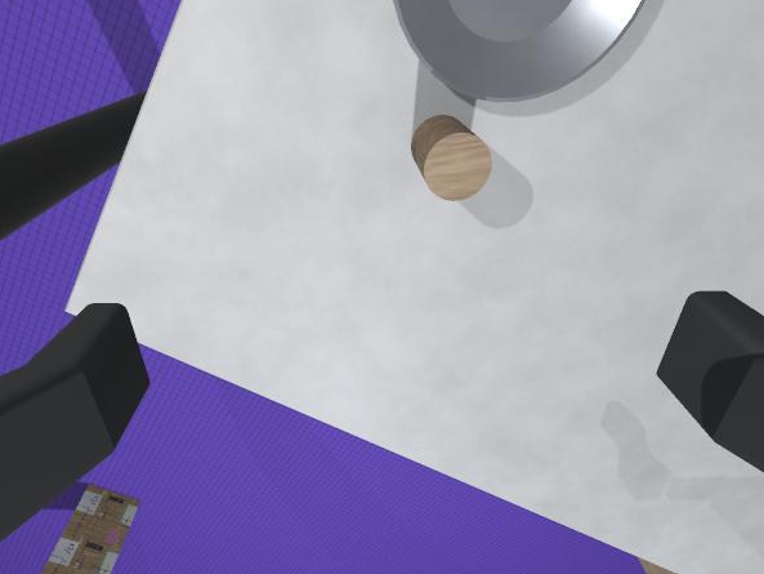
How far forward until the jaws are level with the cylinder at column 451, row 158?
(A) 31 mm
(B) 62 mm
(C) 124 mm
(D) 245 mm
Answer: (D)
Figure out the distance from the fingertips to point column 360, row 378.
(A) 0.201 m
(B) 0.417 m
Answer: (B)
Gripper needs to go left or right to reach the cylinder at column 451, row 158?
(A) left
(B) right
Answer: (B)
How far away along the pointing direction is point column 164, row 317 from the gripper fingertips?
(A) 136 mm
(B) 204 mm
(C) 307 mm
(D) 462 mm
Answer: (C)
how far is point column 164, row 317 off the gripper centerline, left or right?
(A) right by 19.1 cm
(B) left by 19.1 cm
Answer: (B)
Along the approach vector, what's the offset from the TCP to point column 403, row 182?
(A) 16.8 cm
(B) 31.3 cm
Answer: (B)
